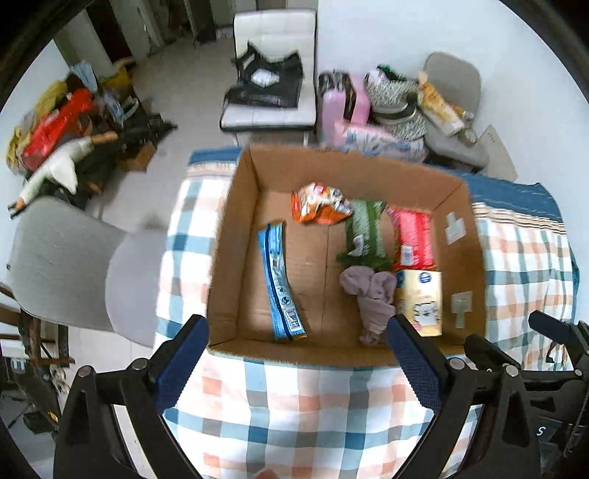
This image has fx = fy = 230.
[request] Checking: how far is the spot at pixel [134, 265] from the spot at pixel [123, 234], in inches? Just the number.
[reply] 6.0
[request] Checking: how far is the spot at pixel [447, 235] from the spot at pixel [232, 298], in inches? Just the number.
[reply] 13.7
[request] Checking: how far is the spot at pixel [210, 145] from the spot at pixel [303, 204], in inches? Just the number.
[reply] 53.6
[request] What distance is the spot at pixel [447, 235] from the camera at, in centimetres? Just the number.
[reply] 31.6
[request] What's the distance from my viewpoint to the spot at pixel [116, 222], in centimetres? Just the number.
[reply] 117.9
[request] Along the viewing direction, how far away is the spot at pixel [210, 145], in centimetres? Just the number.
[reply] 134.2
